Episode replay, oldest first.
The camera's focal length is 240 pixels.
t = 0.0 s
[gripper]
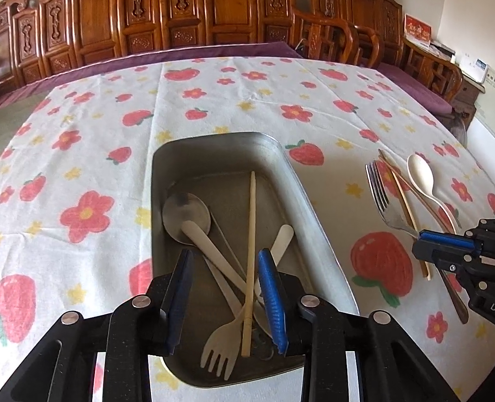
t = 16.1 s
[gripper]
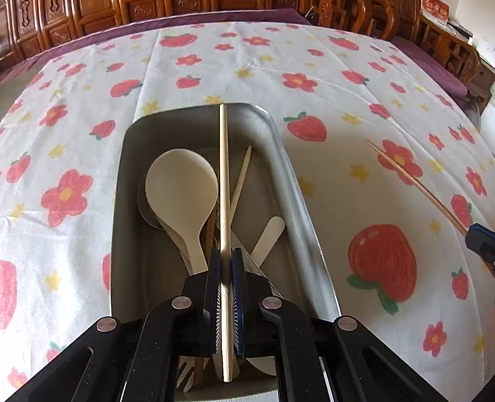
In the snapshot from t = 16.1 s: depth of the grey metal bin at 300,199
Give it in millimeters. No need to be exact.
153 mm

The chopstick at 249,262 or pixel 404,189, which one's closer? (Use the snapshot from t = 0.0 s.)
the chopstick at 249,262

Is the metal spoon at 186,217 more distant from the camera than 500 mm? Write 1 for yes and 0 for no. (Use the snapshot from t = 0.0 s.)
0

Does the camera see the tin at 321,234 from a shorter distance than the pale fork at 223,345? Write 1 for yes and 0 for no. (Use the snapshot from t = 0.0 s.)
0

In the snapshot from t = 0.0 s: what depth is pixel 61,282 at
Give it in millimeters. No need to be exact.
170 mm

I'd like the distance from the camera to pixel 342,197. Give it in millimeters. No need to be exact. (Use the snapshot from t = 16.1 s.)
220 mm

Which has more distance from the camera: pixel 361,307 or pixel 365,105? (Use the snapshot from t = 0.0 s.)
pixel 365,105

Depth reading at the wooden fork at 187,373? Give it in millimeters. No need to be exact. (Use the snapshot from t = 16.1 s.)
116 mm

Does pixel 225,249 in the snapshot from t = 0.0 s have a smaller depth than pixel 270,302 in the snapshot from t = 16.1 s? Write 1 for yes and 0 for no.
0

